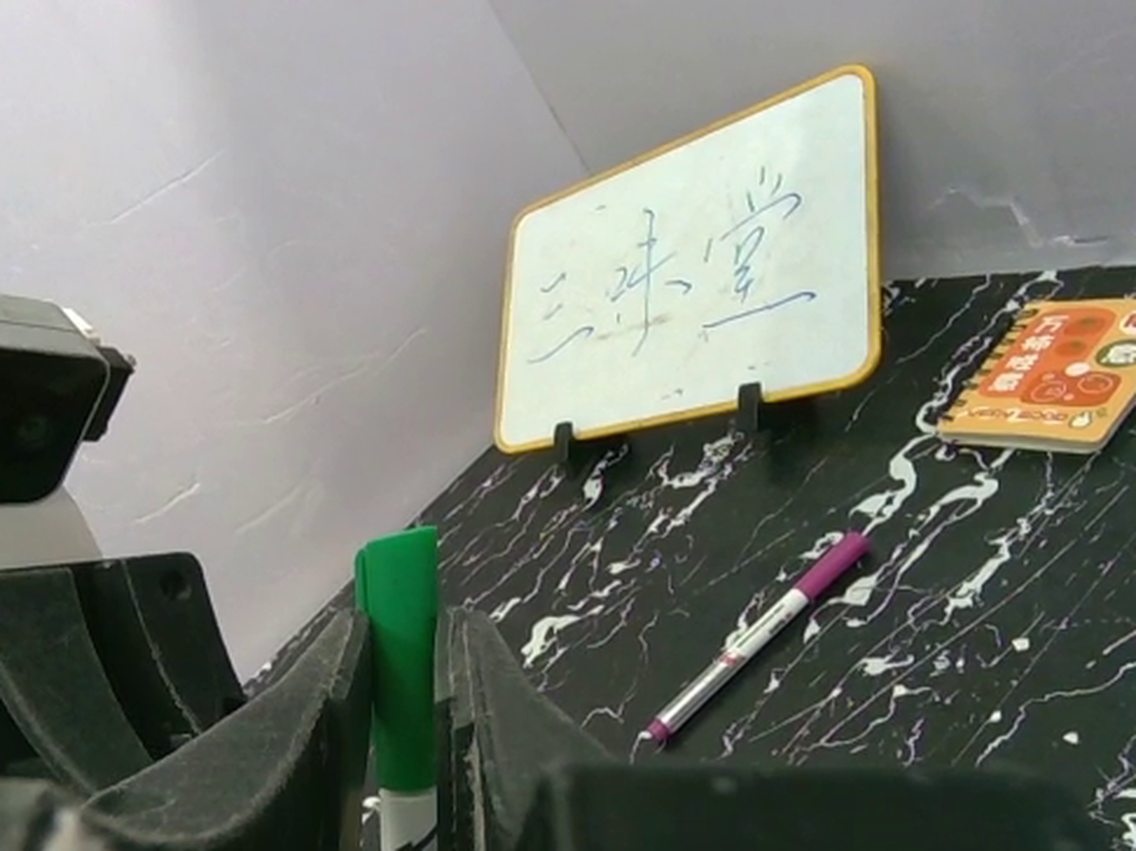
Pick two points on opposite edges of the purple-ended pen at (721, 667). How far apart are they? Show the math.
Physical size ≈ 14.3 cm
Edges: (648, 738), (858, 536)
Size in pixels = √((858 − 648)² + (738 − 536)²) = 291 px
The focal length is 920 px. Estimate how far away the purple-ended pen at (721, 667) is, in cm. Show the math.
Distance = focal length × physical size ÷ size in pixels = 920 × 14.3 ÷ 291 = 45.2 cm
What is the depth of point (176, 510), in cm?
73.4
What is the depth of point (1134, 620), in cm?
34.2
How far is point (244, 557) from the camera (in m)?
0.764
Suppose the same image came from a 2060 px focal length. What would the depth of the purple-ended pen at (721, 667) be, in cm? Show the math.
Distance = focal length × physical size ÷ size in pixels = 2060 × 14.3 ÷ 291 = 101.2 cm
